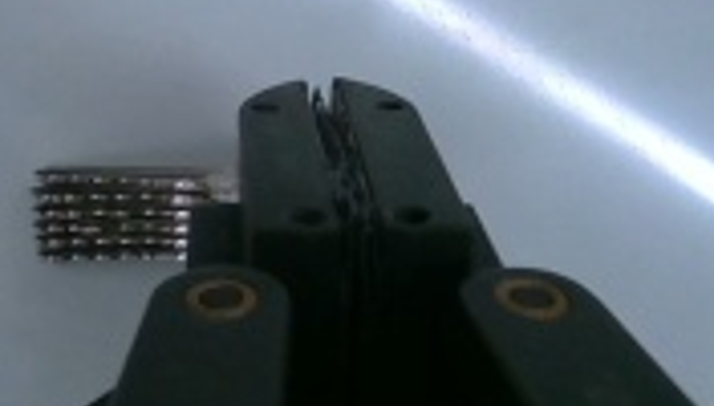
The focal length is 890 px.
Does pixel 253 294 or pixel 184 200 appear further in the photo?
pixel 184 200

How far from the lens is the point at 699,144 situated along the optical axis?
0.149 meters

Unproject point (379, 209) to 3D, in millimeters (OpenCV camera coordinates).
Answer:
(2, 0, 84)

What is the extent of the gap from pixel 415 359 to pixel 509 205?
0.068 m

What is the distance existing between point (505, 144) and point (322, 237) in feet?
0.236

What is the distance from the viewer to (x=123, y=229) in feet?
0.463

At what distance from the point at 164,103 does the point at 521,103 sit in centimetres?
5.8

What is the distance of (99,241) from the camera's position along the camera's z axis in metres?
0.141

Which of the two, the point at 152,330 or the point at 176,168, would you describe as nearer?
the point at 152,330

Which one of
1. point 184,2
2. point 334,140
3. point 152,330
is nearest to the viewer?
point 152,330

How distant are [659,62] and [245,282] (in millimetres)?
96

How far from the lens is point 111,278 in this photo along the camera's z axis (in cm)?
14.4

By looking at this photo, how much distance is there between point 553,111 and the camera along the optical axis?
147 millimetres

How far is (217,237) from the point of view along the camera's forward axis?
94 millimetres

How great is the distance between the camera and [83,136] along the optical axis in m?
0.140

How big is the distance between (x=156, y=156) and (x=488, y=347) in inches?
3.38

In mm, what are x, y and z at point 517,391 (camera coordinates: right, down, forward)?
(11, 13, 64)

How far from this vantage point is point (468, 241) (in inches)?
3.28

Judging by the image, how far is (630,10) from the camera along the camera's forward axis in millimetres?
146

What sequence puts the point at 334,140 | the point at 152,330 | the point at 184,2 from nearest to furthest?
1. the point at 152,330
2. the point at 334,140
3. the point at 184,2

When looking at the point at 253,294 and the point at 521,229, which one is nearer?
the point at 253,294

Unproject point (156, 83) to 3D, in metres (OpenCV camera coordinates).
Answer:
(-0.033, -0.020, 0.141)
